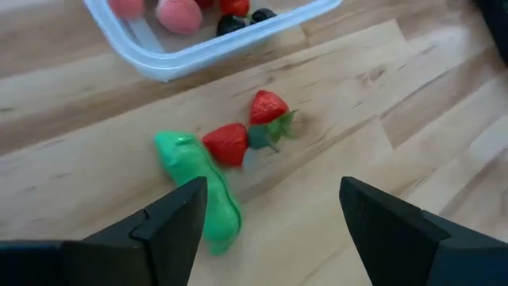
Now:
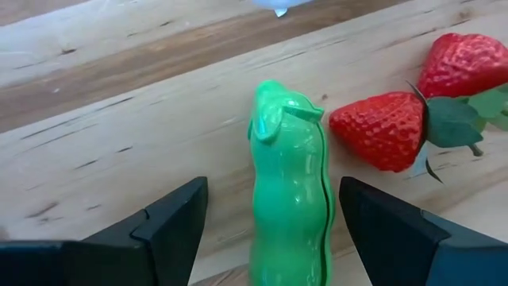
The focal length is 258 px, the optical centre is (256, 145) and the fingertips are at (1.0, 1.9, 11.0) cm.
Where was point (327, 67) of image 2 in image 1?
[198, 110]
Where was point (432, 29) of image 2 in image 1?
[256, 86]
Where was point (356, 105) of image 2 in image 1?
[214, 132]
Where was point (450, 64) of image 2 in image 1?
[257, 108]
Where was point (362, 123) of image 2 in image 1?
[216, 141]
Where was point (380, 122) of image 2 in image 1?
[224, 140]
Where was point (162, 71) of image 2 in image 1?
[89, 118]
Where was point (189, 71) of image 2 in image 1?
[108, 118]
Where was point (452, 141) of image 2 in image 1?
[258, 145]
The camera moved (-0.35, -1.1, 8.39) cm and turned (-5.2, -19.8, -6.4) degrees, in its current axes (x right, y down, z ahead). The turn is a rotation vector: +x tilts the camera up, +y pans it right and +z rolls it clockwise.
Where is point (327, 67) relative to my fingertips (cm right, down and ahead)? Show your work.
In image 1: (198, 110)
Lens distortion: small
Without the rotation = (198, 110) rotated by (5.2, 19.8, 6.4) degrees = (294, 85)
Parallax in x = 294 − 327 = -33 px
Pixels from centre = 294 − 256 = 38 px
Depth = (focal length × move right − pixels from centre × move ahead) ÷ parallax = (258 × (-0.35) − 38 × 8.39) ÷ (-33) = (-90.3 − 318.82) ÷ (-33) = -409.12 ÷ (-33) = 12.4 cm
Right of the camera = (x − centre x) × depth ÷ focal length = (327 − 256) × 12.4 ÷ 258 = 3.4 cm
Down from the camera = (y − centre y) × depth ÷ focal length = (67 − 145) × 12.4 ÷ 258 = -3.7 cm
Offset = (right, down, depth) − fingertips = (3.4, -3.7, 12.4) − (1.0, 1.9, 11.0) = (2.4, -5.6, 1.4) cm
Between the fingers? no
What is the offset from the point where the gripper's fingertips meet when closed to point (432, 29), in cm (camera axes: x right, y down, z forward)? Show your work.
In image 1: (256, 86)
Lens distortion: small
Without the rotation = (256, 86) rotated by (5.2, 19.8, 6.4) degrees = (359, 61)
Parallax in x = 359 − 432 = -73 px
Pixels from centre = 359 − 256 = 103 px
Depth = (focal length × move right − pixels from centre × move ahead) ÷ parallax = (258 × (-0.35) − 103 × 8.39) ÷ (-73) = (-90.3 − 864.17) ÷ (-73) = -954.47 ÷ (-73) = 13.1 cm
Right of the camera ≈ 9.1 cm
Down from the camera ≈ -6.0 cm
Offset = (right, down, depth) − fingertips = (9.1, -6.0, 13.1) − (1.0, 1.9, 11.0) = (8.1, -7.9, 2.1) cm
Between the fingers? no
